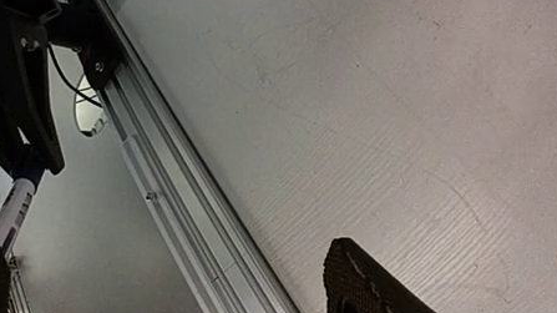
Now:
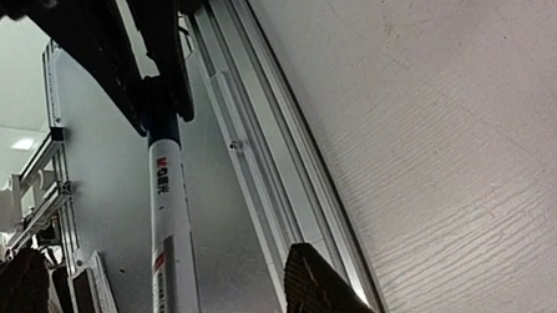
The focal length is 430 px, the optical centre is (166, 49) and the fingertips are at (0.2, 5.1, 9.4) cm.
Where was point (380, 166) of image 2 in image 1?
[272, 192]
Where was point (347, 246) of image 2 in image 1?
[257, 266]
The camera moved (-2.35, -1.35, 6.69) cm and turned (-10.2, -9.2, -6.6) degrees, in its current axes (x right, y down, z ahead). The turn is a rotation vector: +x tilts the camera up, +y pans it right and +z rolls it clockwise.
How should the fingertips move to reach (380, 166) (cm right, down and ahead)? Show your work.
In image 1: (272, 192)
Lens distortion: too large to triangulate
Estimated depth ≈ 29.7 cm
Right of the camera ≈ 16.6 cm
Down from the camera ≈ 9.0 cm
From the fingertips = (right, down, depth) - fingertips = (16.6, 9.0, 29.7) - (0.2, 5.1, 9.4) = (16.4, 3.9, 20.3) cm
Would closing now pinch that exact spot? no
